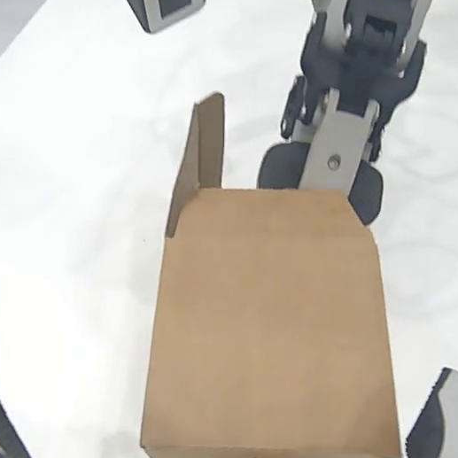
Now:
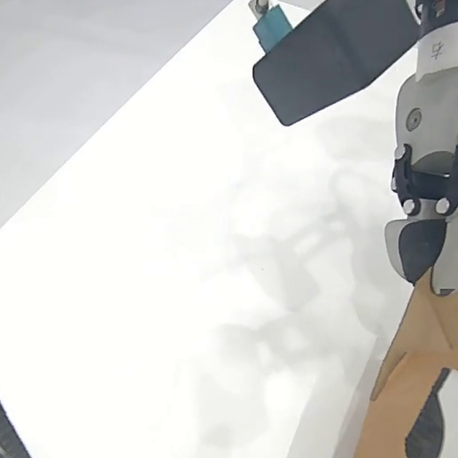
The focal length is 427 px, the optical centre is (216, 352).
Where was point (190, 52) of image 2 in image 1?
[58, 3]
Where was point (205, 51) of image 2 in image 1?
out of view
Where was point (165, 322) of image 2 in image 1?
[39, 323]
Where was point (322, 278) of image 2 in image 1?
hidden
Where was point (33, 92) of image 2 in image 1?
out of view
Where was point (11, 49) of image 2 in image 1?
out of view
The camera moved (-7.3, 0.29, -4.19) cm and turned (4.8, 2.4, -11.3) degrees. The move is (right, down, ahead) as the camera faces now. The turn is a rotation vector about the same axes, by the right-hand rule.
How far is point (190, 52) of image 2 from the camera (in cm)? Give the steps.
Match in image 1: (58, 3)
Lens distortion: too large to triangulate
Depth ≈ 44.3 cm
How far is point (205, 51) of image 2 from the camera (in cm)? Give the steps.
Match in image 1: out of view, so can't triangulate
Depth ≈ 44.6 cm
